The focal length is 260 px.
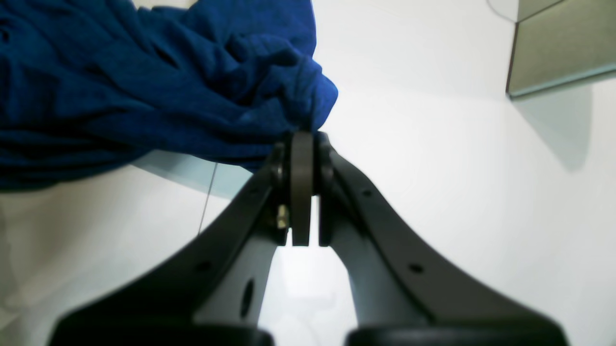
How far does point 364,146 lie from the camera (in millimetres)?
287

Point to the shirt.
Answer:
(158,92)

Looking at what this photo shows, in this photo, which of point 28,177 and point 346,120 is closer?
point 28,177

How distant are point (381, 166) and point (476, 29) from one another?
0.225m

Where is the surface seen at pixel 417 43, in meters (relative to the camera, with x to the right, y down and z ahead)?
(0.128, -0.153, 0.309)

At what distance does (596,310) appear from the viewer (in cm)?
39.1

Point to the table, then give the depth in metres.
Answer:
(432, 168), 0.311 metres

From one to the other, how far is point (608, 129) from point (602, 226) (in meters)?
0.152

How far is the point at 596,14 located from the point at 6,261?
60.1 cm

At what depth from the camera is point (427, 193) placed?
309 millimetres

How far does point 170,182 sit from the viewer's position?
9.23 inches

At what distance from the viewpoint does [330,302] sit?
0.901ft

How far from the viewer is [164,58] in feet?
0.563

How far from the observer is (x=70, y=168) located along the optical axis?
201mm

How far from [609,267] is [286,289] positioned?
0.511 meters

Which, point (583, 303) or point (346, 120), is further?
point (583, 303)

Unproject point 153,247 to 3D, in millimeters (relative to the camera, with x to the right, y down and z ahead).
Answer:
(-135, 65, 230)

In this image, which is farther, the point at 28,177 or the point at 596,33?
the point at 596,33

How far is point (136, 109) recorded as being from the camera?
16.3cm
